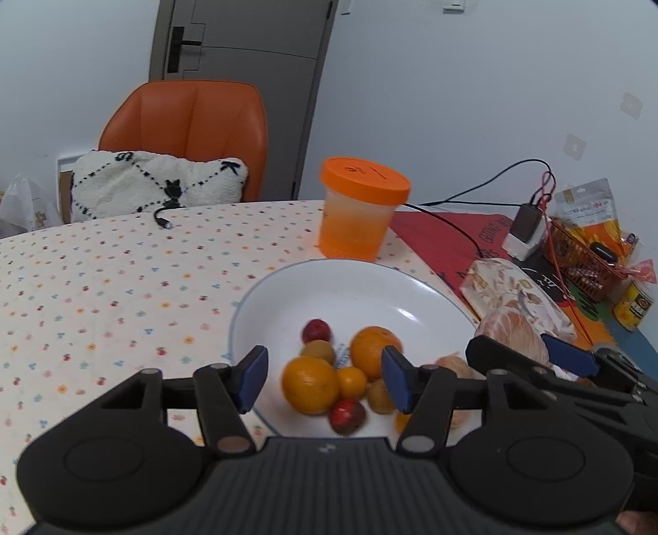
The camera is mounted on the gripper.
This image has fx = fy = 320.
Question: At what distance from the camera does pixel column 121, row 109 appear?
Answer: Estimated at 61.6 centimetres.

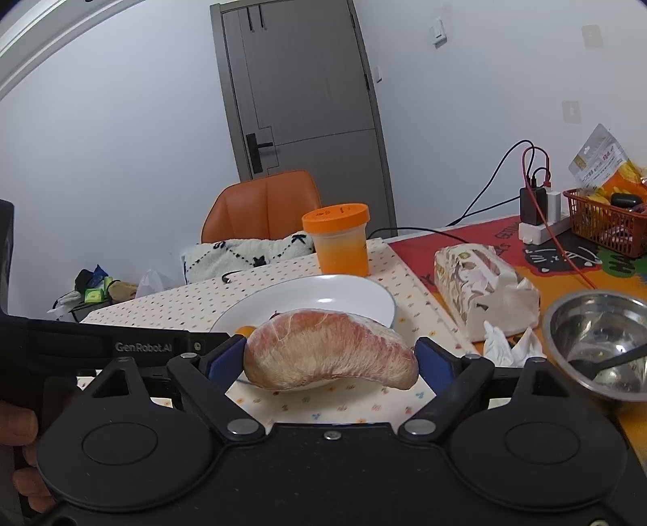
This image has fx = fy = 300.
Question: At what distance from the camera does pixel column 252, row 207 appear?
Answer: Estimated at 100.7 centimetres.

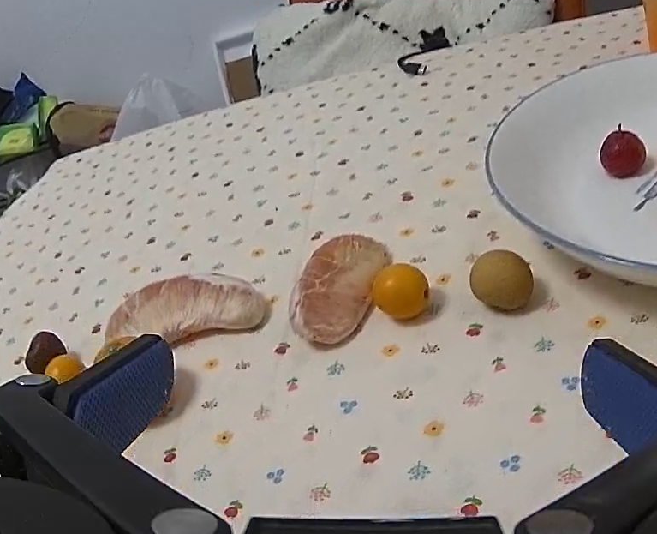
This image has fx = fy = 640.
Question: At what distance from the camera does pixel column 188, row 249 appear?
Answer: Estimated at 39.1 centimetres.

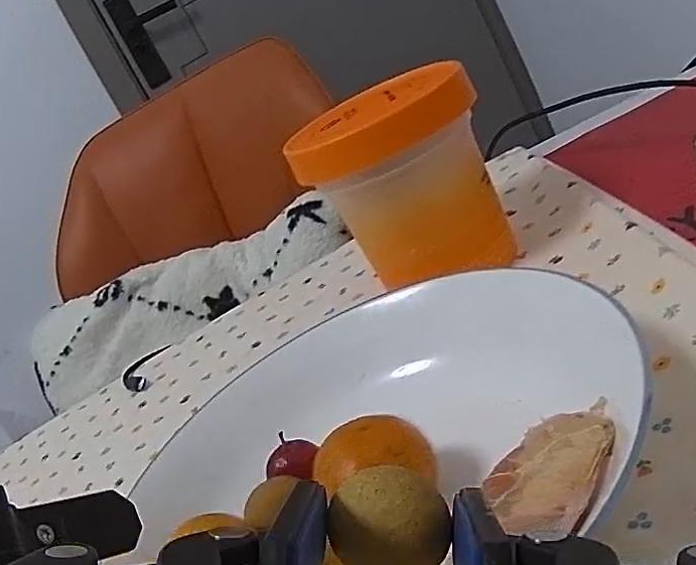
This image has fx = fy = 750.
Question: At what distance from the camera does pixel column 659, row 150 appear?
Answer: Estimated at 41.4 centimetres.

